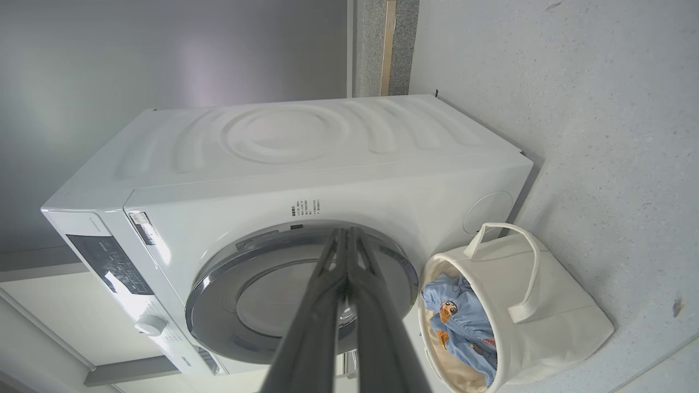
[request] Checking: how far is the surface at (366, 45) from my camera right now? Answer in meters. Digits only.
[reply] 1.035
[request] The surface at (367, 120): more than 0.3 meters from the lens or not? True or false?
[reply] true
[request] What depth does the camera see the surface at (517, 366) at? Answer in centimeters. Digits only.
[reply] 37.2
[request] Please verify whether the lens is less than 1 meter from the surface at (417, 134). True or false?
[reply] true
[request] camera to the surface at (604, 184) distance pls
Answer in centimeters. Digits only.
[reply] 40.1
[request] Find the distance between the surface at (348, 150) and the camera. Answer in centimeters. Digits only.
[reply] 50.2
